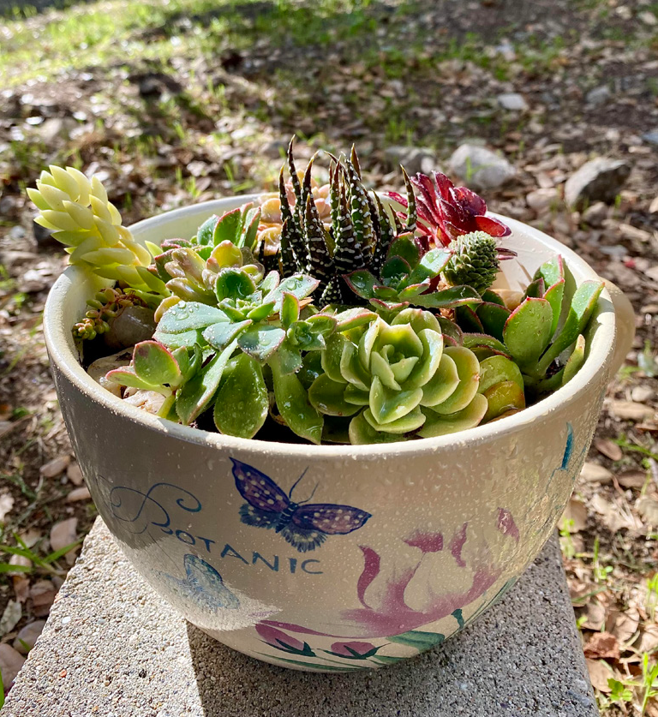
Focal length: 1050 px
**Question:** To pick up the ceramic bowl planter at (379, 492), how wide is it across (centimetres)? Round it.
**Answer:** 15 cm, roughly.

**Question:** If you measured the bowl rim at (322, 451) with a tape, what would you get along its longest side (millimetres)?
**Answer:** Maybe 175 mm.

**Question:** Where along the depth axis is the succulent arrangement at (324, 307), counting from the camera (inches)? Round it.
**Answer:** Estimated at 15 in.

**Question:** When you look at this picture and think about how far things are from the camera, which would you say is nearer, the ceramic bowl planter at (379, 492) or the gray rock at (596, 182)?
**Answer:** The ceramic bowl planter is nearer the lens.

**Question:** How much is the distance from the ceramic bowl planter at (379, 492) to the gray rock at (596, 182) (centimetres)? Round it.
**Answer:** Roughly 58 cm in a straight line.

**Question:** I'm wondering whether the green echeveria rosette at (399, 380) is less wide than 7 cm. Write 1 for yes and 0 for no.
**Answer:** 1

